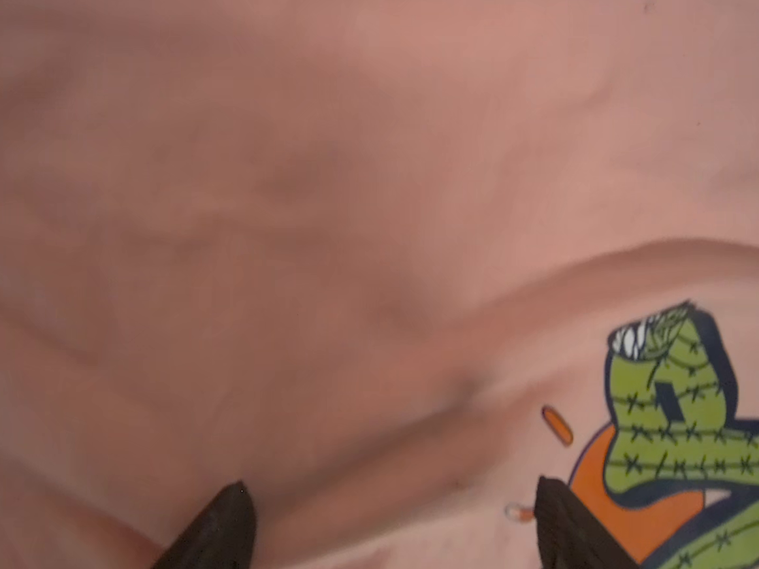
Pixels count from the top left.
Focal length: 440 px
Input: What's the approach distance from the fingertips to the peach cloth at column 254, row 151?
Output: 0.036 m
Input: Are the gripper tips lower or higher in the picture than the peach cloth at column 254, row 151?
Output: lower
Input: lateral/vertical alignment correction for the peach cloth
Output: left 0.030 m and up 0.063 m
